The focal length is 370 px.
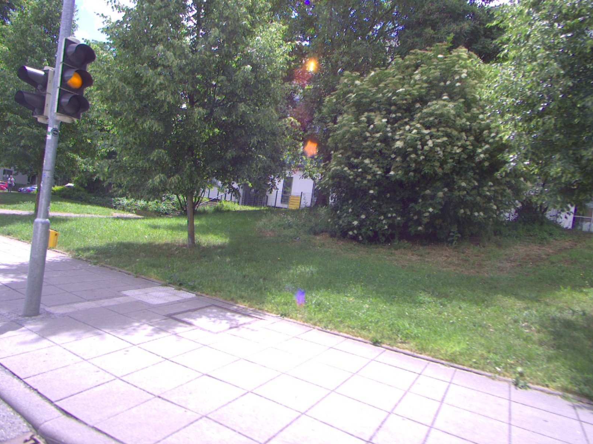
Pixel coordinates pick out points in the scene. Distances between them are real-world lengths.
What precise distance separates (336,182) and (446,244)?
3.91 metres

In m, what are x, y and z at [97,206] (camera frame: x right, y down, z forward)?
(-15.71, -1.19, 28.65)

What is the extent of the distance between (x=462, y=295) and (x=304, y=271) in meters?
3.07

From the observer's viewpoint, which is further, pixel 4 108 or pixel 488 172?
pixel 4 108

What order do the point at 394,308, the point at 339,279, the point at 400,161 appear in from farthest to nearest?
the point at 400,161
the point at 339,279
the point at 394,308

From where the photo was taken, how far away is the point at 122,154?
8.65 metres

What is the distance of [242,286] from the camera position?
6.52m

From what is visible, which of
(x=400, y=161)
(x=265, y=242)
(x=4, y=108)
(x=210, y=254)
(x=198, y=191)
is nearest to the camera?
(x=198, y=191)

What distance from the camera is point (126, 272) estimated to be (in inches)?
282

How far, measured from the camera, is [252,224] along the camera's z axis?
623 inches

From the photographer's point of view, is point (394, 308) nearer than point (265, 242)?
Yes

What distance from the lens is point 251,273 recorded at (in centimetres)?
745

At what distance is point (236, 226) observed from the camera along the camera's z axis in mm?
15124

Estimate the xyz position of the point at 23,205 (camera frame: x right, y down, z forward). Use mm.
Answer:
(-15483, -885, 20558)

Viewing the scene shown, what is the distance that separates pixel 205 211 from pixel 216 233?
11.0 meters

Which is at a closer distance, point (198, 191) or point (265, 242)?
point (198, 191)

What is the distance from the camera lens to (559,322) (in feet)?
18.3

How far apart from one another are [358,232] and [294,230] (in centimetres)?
289

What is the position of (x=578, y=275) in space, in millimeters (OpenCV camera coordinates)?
(6581, 1217, 8610)

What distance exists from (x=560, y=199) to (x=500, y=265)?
5.36 metres

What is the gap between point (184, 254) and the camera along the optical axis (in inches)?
353

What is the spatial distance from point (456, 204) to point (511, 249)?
212cm

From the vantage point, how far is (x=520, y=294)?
7.09 meters
